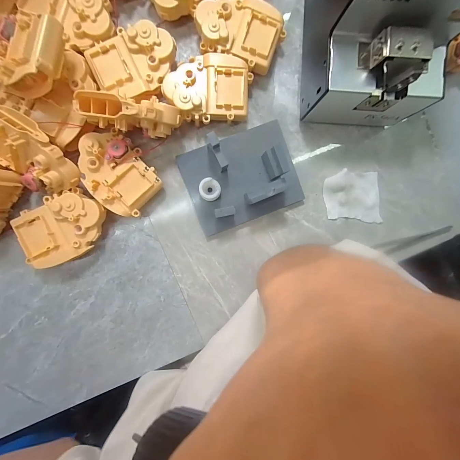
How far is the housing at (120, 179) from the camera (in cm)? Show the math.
Endpoints: (79, 139), (149, 200)
True span: about 11.1 cm
Span in the image = sqrt((149 - 79)^2 + (200 - 139)^2) = 93 px
Focal length: about 240 px
Depth = focal length * true span / span in the image = 240 * 11.1 / 93 = 28.6 cm
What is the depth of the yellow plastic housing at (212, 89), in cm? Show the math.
Endpoints: (162, 81), (252, 81)
True span: about 10.6 cm
Span in the image = 252 - 162 = 90 px
Depth = focal length * true span / span in the image = 240 * 10.6 / 90 = 28.3 cm
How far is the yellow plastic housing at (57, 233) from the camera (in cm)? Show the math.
Endpoints: (20, 246), (105, 209)
True span: about 10.9 cm
Span in the image = sqrt((105 - 20)^2 + (246 - 209)^2) = 93 px
Depth = focal length * true span / span in the image = 240 * 10.9 / 93 = 28.1 cm
